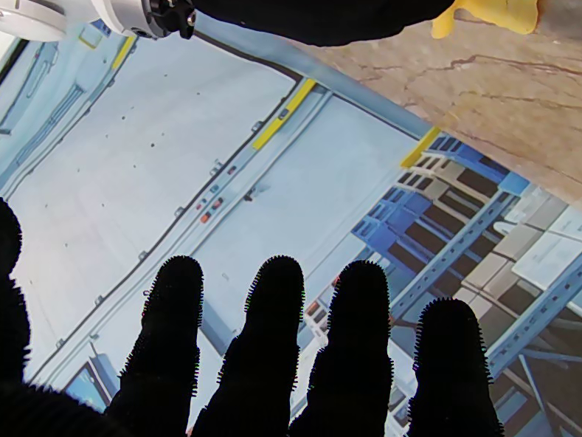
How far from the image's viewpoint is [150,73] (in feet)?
2.815

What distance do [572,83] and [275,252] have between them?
36.1 cm

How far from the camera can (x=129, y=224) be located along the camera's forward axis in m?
0.691

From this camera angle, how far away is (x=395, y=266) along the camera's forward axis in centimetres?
50.3

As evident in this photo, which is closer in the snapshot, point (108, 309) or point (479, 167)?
point (479, 167)

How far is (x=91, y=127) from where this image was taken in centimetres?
86.4

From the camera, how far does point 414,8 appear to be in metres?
0.219

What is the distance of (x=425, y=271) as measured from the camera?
1.609 feet

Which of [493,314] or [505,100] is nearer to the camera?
[505,100]

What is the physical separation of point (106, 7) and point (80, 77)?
897 millimetres

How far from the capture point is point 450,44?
0.376m

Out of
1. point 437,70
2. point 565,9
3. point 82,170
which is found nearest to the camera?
point 565,9

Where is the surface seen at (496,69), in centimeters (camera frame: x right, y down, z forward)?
(16.3, -12.0, 35.9)

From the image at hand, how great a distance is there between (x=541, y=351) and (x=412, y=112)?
0.312 meters

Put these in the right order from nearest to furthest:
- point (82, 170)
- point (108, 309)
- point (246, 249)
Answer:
point (246, 249) < point (108, 309) < point (82, 170)

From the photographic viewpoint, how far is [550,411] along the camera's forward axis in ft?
1.329

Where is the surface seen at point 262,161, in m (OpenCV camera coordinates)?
(-0.047, -0.089, 0.638)

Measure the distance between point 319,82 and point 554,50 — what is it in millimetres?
395

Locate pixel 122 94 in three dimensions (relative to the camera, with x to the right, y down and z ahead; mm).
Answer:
(-378, -276, 866)

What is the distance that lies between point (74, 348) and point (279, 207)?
0.410 metres

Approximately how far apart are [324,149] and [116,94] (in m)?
0.546

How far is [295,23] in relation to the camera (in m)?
0.225
